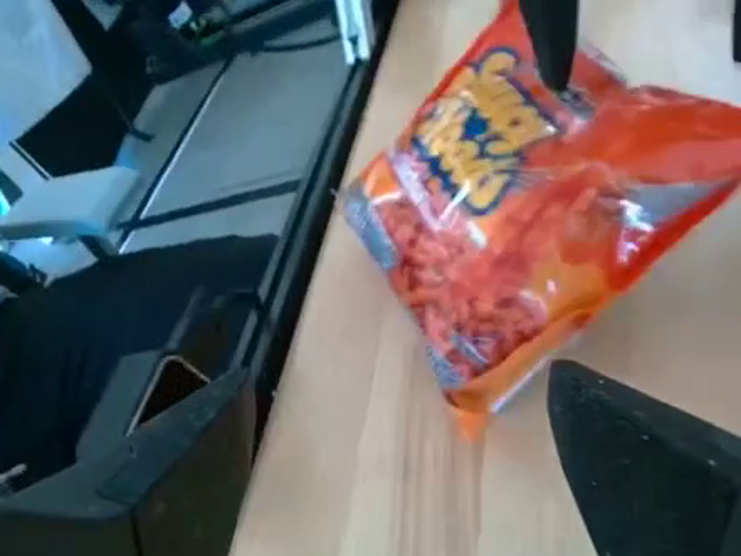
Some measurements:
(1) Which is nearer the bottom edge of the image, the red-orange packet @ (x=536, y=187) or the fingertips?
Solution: the fingertips
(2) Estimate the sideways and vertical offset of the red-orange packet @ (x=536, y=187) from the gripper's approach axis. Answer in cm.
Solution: right by 4.7 centimeters, then up by 3.0 centimeters
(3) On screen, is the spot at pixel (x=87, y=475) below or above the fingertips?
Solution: below
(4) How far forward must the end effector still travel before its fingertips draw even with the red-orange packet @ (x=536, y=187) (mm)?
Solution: 68 millimeters
